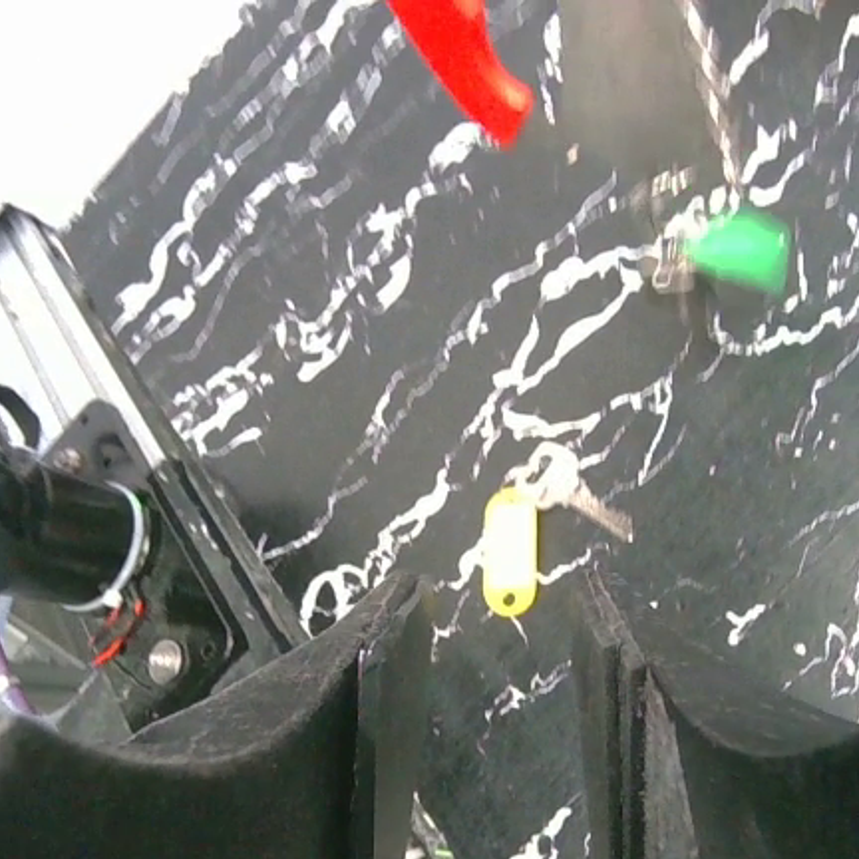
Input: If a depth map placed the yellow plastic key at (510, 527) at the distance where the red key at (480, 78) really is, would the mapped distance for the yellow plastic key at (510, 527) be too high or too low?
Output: Too low.
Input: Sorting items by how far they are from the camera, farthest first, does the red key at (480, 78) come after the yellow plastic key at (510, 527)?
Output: Yes.
